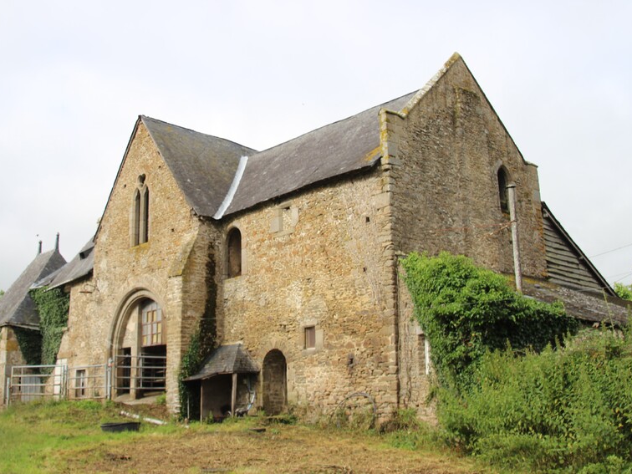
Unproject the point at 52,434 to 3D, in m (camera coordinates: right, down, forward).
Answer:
(-6.35, 4.75, 17.17)

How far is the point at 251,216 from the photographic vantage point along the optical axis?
2089 cm

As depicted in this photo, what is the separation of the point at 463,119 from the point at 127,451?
41.0ft

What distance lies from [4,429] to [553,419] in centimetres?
1385

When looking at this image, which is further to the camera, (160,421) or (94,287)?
(94,287)

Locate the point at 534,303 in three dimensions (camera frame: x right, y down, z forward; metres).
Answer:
(4.81, 1.47, 15.60)

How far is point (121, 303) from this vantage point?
936 inches

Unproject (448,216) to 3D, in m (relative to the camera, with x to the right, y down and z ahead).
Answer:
(3.50, -0.53, 18.75)

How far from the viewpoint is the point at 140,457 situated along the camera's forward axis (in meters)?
13.7

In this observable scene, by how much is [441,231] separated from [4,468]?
11.4 m

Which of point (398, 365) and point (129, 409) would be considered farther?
point (129, 409)

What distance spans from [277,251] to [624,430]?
434 inches

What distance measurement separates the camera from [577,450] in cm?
1081

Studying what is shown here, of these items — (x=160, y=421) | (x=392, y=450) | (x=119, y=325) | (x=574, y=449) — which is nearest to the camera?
(x=574, y=449)

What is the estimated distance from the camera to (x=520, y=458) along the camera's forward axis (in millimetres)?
11596

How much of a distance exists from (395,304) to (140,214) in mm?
11358

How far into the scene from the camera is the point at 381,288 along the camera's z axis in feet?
55.1

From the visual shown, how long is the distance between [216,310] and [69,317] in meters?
8.58

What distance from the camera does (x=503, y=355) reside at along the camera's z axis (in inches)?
563

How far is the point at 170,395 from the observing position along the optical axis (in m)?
20.4

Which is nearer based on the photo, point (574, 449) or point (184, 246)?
point (574, 449)

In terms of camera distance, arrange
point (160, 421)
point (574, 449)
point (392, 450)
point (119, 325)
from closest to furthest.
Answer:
1. point (574, 449)
2. point (392, 450)
3. point (160, 421)
4. point (119, 325)

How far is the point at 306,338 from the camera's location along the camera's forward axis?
60.9 feet
